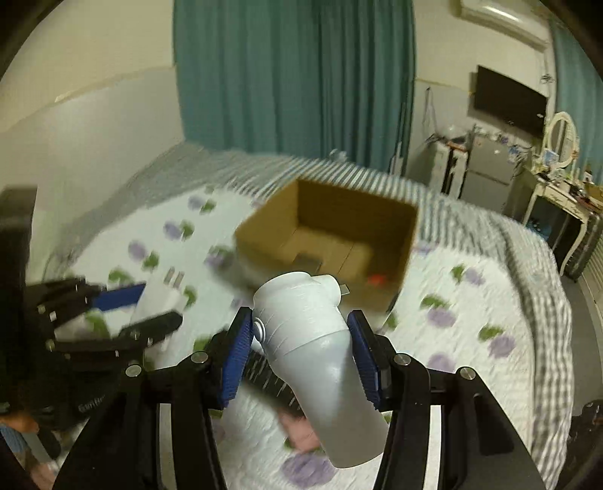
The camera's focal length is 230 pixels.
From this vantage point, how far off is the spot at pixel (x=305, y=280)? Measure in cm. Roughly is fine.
The depth of the spot at pixel (x=305, y=280) is 11 centimeters.
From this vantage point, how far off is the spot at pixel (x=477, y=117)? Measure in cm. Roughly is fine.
The depth of the spot at pixel (x=477, y=117) is 130 centimeters.
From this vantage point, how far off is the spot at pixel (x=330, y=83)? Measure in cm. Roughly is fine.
The depth of the spot at pixel (x=330, y=83) is 186 centimeters.
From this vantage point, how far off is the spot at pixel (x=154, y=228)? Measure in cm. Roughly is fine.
The depth of the spot at pixel (x=154, y=228) is 40 centimeters.
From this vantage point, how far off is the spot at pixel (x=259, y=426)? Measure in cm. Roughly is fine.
The depth of the spot at pixel (x=259, y=426) is 19 centimeters.
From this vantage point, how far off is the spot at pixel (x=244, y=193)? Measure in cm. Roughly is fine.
The depth of the spot at pixel (x=244, y=193) is 56 centimeters.
